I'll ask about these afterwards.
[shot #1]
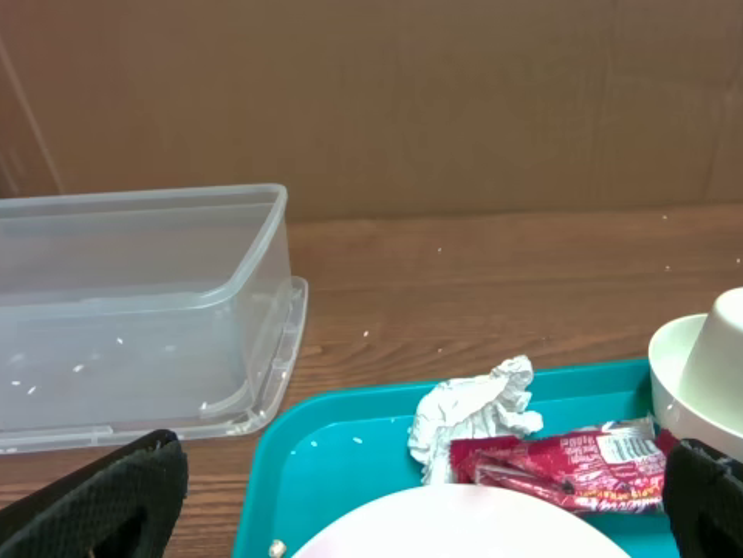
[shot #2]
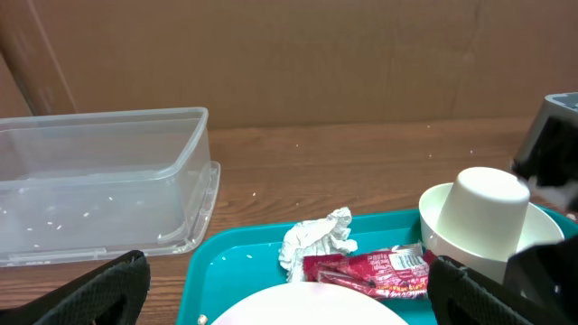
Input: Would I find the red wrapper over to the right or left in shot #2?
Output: Right
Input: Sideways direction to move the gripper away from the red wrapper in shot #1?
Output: Left
